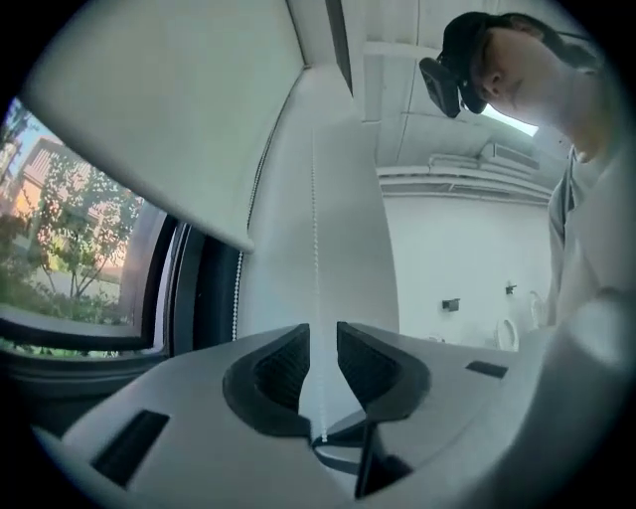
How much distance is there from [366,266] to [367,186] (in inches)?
5.00

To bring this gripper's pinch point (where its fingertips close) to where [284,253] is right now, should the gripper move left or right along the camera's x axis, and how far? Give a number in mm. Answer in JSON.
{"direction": "left", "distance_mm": 60}

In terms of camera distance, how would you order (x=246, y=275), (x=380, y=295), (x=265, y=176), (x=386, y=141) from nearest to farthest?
(x=380, y=295) < (x=246, y=275) < (x=265, y=176) < (x=386, y=141)

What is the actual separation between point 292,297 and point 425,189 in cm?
223.9

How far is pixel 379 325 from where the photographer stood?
160mm

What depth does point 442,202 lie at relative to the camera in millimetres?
1702

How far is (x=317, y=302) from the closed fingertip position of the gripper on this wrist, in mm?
80

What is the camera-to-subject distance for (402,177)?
150.3 centimetres

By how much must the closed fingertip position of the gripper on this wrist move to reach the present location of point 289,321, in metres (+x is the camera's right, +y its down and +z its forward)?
(-0.049, 0.040, 0.080)

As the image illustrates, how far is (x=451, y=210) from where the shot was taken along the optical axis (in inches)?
64.89

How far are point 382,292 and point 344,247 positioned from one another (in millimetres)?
76

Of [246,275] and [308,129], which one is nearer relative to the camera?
[246,275]

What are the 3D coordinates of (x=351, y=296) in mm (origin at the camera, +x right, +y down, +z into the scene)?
(39, 54, 179)

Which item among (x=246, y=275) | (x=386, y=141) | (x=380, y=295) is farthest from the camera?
(x=386, y=141)

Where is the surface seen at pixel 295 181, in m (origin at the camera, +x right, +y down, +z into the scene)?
(-0.044, -0.129, 0.255)

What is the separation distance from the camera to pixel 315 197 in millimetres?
233

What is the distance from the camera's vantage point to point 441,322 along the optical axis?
4.229 feet

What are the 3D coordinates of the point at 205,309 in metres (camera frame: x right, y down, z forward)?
(-0.165, 0.082, 0.178)

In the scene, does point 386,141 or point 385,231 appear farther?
point 386,141

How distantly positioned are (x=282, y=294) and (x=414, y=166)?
188.8 cm

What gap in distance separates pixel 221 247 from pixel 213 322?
0.361ft

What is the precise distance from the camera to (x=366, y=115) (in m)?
1.068

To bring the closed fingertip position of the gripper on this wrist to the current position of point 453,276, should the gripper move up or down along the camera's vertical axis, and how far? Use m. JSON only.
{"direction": "down", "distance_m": 0.231}

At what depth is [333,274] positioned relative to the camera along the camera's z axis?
0.193m

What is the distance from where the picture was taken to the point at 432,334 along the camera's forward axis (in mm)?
1190

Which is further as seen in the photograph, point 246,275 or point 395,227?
point 395,227

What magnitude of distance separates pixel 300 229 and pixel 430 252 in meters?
1.897
